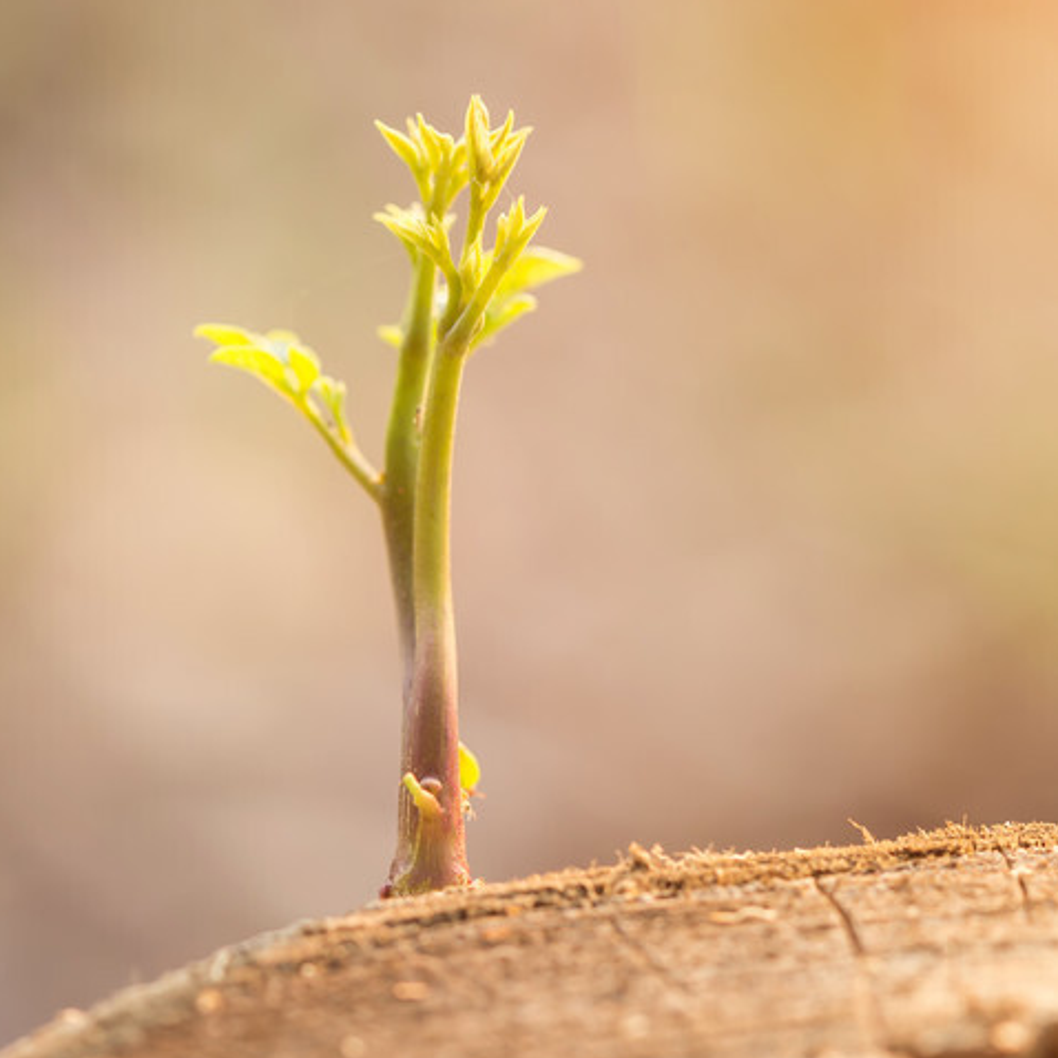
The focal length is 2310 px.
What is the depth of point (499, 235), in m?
0.203
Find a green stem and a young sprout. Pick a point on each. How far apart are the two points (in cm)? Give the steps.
Green stem: pixel (434, 654), depth ≈ 20.1 cm
Young sprout: pixel (421, 437), depth ≈ 20.4 cm
Offset across the image ≈ 1.9 cm
Depth offset = 20.4 - 20.1 = 0.3 cm
Distance = √(offset across the image² + depth offset²) = √(1.9² + 0.3²) = 1.9 cm
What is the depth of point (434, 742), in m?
0.201
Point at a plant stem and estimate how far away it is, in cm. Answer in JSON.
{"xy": [406, 514], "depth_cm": 20.5}
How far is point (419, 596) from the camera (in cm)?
20.3
